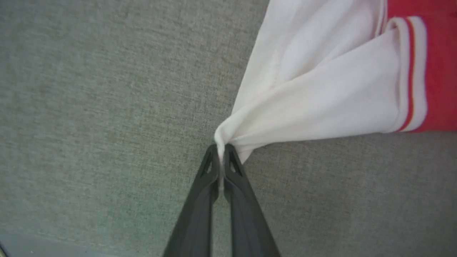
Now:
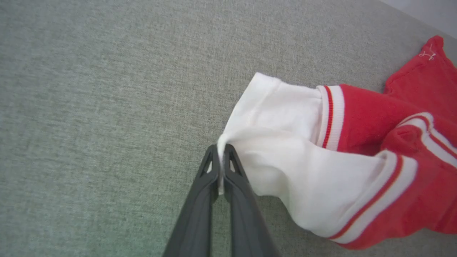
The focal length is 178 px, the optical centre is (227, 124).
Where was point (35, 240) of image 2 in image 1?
[141, 115]
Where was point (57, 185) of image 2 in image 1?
[163, 60]
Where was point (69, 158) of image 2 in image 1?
[174, 32]
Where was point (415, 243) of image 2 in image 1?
out of view
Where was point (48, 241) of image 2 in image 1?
[154, 117]
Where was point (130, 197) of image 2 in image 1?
[238, 83]
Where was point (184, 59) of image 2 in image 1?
out of view
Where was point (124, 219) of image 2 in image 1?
[231, 104]
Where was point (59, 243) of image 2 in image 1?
[166, 119]
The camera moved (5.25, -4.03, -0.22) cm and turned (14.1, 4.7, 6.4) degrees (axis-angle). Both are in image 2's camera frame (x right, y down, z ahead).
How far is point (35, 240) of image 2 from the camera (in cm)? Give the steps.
In image 1: (141, 115)
Lens distortion: too large to triangulate
Depth: about 8.8 cm
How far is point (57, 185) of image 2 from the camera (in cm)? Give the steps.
In image 1: (163, 60)
Lens distortion: too large to triangulate
Depth: about 9.6 cm
